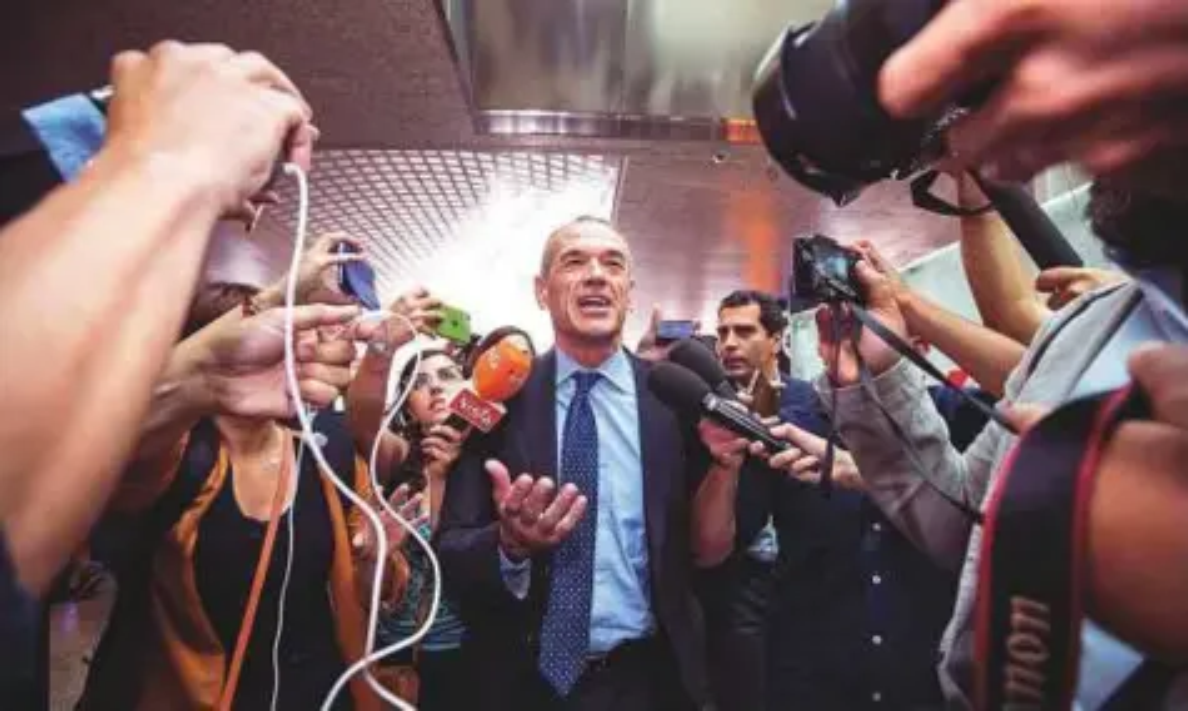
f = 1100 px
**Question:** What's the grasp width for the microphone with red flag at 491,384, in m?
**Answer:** 0.08

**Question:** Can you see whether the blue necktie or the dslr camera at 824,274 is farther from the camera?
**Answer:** blue necktie

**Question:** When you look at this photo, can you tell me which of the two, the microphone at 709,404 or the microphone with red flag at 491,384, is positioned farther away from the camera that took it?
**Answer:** microphone with red flag

